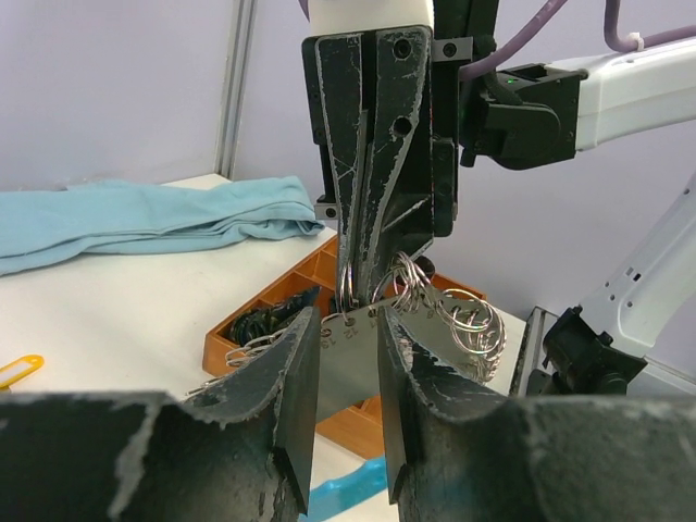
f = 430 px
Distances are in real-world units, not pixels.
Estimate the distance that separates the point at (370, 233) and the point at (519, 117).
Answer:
about 156 mm
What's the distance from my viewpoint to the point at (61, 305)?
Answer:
about 470 mm
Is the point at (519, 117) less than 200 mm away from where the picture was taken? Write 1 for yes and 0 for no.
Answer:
0
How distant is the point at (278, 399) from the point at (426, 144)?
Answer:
about 155 mm
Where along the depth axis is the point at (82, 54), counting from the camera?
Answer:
about 611 mm
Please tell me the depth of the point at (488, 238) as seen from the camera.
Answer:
about 769 mm
